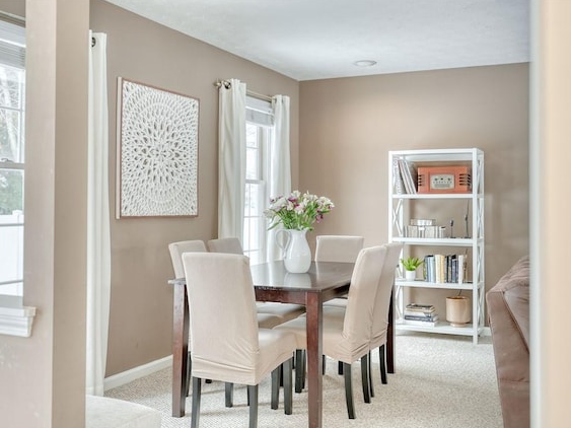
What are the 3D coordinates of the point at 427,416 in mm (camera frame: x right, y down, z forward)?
(818, 1166, 3445)

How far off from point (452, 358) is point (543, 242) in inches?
148

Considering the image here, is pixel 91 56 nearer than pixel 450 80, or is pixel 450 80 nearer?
pixel 91 56

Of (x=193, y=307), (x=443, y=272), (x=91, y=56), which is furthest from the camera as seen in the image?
(x=443, y=272)

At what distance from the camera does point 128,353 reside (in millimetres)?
4158

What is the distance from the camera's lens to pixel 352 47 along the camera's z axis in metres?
5.05

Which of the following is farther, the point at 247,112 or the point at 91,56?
the point at 247,112

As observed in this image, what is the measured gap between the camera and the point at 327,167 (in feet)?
21.0

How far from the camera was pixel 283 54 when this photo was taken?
209 inches

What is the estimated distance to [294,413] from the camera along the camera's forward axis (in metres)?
3.49

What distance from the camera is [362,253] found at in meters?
3.29

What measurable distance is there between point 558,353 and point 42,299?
142 centimetres

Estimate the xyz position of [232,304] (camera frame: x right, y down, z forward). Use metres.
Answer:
(-0.26, 0.45, 2.98)

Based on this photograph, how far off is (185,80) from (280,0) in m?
1.16

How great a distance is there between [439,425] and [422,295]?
2.74 m

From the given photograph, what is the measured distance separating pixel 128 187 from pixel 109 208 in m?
0.27

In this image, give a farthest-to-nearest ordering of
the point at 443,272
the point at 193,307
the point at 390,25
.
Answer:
the point at 443,272
the point at 390,25
the point at 193,307

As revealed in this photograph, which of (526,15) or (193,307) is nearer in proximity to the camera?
(193,307)

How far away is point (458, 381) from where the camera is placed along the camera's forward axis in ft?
13.5

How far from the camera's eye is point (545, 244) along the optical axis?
122cm

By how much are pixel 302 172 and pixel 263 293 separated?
11.0 feet

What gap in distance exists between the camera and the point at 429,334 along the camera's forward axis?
568 centimetres

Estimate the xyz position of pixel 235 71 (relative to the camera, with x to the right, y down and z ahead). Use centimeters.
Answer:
(-44, -127, 532)
